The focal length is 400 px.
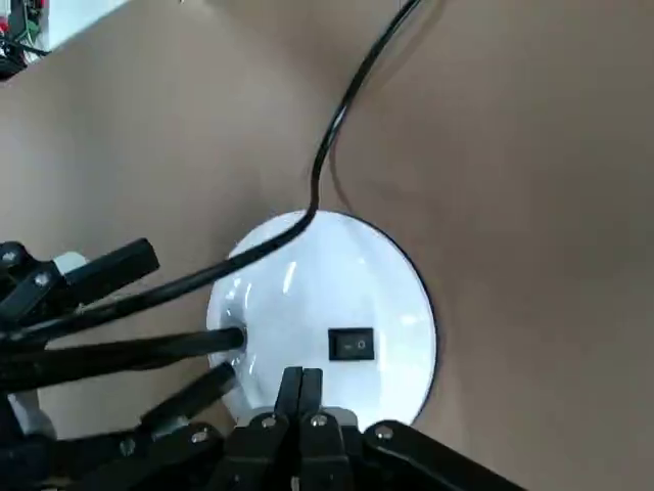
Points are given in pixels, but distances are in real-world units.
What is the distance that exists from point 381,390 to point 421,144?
126 mm

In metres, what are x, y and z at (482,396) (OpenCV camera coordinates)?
(0.072, 0.070, 0.184)

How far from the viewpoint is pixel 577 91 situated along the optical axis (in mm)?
176

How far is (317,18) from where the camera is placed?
236 millimetres

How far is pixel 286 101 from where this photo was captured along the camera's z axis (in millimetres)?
242

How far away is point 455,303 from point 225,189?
15.8 cm

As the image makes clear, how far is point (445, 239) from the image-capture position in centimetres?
19.6

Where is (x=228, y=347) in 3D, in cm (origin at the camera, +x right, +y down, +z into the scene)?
(-5.5, 5.5, 21.7)

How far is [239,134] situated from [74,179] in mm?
173

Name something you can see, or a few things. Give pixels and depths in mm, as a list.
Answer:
- small black rocker switch (349,345): 199 mm

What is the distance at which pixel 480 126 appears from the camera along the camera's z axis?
19.3 centimetres

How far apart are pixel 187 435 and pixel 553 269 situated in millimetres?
160

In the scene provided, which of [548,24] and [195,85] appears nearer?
[548,24]

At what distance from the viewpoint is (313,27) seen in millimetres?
237

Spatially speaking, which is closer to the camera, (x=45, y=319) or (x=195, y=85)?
(x=45, y=319)

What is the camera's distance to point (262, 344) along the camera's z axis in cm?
22.3

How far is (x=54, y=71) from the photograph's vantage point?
1.160 feet
